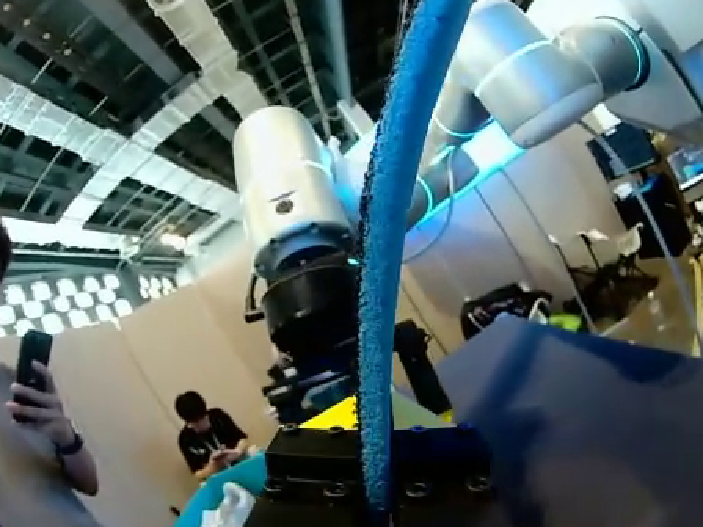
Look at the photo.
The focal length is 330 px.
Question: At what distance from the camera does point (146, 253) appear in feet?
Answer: It's roughly 20.4 feet from the lens.

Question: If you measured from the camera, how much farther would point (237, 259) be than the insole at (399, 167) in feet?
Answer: Approximately 8.4 feet.

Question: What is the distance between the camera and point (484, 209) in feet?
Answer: Close to 6.8 feet.

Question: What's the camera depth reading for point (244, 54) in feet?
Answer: The camera is 14.0 feet from point (244, 54).

